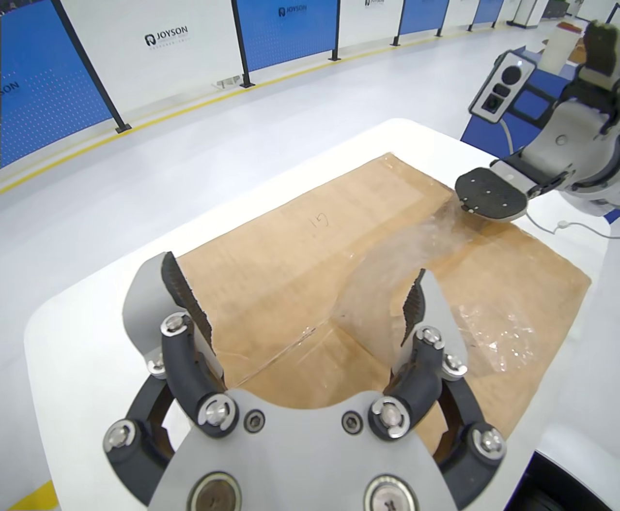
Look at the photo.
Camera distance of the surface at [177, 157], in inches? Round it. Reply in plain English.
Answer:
The range from the camera to the surface at [177, 157] is 72 in.
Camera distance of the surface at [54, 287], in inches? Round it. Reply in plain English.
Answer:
The range from the camera to the surface at [54, 287] is 46 in.
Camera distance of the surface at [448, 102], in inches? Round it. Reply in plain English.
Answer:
The range from the camera to the surface at [448, 102] is 93 in.
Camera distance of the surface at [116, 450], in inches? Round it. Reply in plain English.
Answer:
The range from the camera to the surface at [116, 450] is 2 in.
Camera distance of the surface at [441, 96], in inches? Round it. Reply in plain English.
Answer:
The range from the camera to the surface at [441, 96] is 97 in.
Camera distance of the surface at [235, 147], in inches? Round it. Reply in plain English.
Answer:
The range from the camera to the surface at [235, 147] is 74 in.
